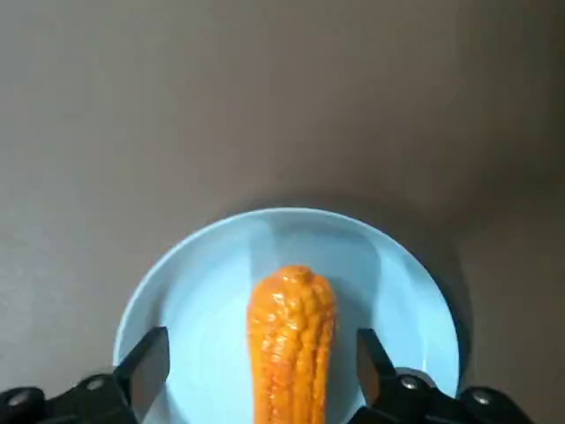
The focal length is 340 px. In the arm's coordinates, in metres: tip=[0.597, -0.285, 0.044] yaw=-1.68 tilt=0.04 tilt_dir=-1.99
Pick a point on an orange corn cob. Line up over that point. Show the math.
Orange corn cob: pixel (291, 328)
Spot straight below the gripper: (264, 331)
Error right in the image ≈ 0.012 m
Error up in the image ≈ 0.002 m
Image right, in the arm's axes = (cos(yaw), sin(yaw)) = (cos(-1.68), sin(-1.68)) = (-0.109, -0.994)
Image up, in the arm's axes = (-sin(yaw), cos(yaw)) = (0.994, -0.109)
Move = error right × image right + error up × image up = 0.012 × (-0.109, -0.994) + 0.002 × (0.994, -0.109) = (0.001, -0.012) m
Target = tip + move = (0.597, -0.285) + (0.001, -0.012) = (0.598, -0.297) m
Distance to move = √(0.001² + (-0.012)²) = 0.012 m
Lined up before moving (within 0.02 m)? 0.012 < 0.02, so yes
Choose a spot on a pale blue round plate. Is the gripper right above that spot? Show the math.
Pale blue round plate: pixel (199, 292)
Spot straight below the gripper: (264, 331)
Error right in the image ≈ -0.038 m
Error up in the image ≈ 0.006 m
Image right, in the arm's axes = (cos(yaw), sin(yaw)) = (cos(-1.68), sin(-1.68)) = (-0.109, -0.994)
Image up, in the arm's axes = (-sin(yaw), cos(yaw)) = (0.994, -0.109)
Move = error right × image right + error up × image up = -0.038 × (-0.109, -0.994) + 0.006 × (0.994, -0.109) = (0.010, 0.037) m
Target = tip + move = (0.597, -0.285) + (0.010, 0.037) = (0.607, -0.248) m
Distance to move = √(0.010² + 0.037²) = 0.038 m
Lined up (within 0.02 m)? 0.038 ≥ 0.02, so no
